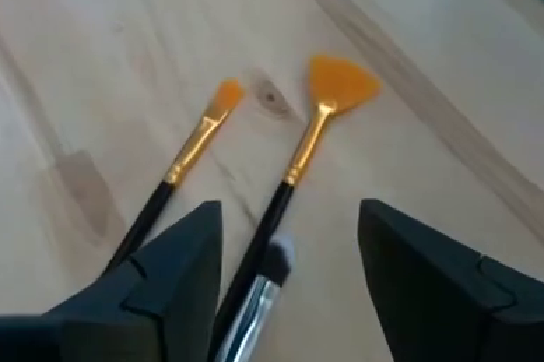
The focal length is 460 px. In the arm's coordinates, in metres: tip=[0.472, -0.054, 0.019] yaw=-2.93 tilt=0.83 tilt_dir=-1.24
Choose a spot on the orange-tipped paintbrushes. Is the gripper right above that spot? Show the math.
Orange-tipped paintbrushes: at (281, 197)
Going straight down, the gripper lands at: (304, 249)
Error right in the image ≈ -0.006 m
Error up in the image ≈ 0.016 m
Image right, in the arm's axes = (cos(yaw), sin(yaw)) = (cos(-2.93), sin(-2.93)) = (-0.978, -0.210)
Image up, in the arm's axes = (-sin(yaw), cos(yaw)) = (0.210, -0.978)
Move = error right × image right + error up × image up = -0.006 × (-0.978, -0.210) + 0.016 × (0.210, -0.978) = (0.009, -0.014) m
Target = tip + move = (0.472, -0.054) + (0.009, -0.014) = (0.481, -0.068) m
Length of the move = √(0.009² + (-0.014)²) = 0.017 m
Lined up (within 0.02 m)? 0.017 < 0.02, so yes
